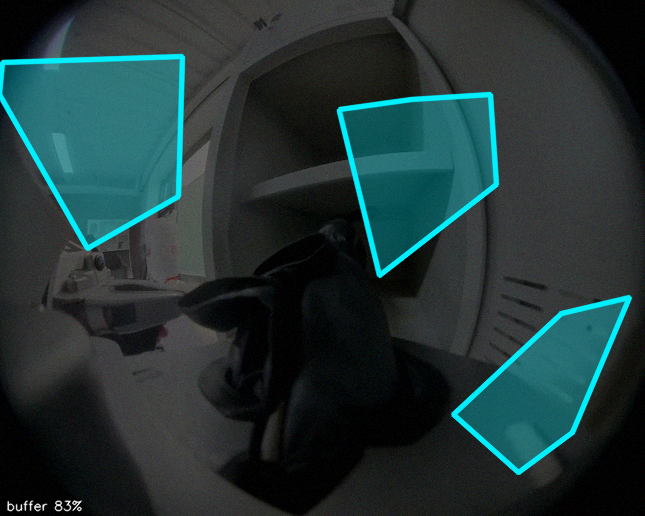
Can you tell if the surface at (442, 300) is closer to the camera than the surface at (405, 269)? Yes
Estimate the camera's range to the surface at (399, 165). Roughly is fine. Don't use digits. Thirteen centimetres
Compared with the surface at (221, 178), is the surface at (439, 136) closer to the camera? Yes
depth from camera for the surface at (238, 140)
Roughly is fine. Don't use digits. Seventeen centimetres
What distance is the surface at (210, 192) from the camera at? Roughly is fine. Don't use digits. Sixteen centimetres
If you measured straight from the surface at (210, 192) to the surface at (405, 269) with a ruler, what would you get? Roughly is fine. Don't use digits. Fifty-two centimetres
